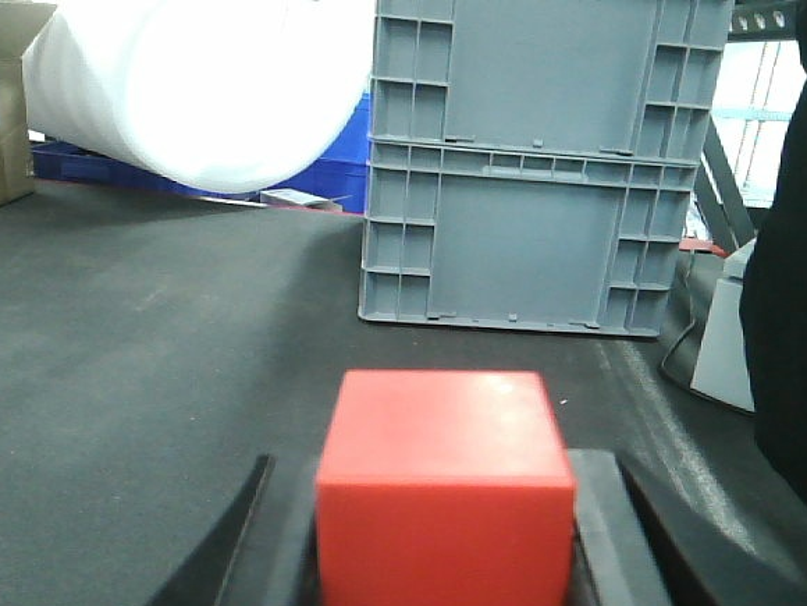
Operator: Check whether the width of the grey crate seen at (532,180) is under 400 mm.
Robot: yes
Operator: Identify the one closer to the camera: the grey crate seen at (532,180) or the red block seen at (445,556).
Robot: Going with the red block.
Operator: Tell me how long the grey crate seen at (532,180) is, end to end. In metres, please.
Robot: Somewhere around 0.388 m.
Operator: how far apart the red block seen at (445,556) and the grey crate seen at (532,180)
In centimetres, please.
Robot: The distance is about 77.3 cm.
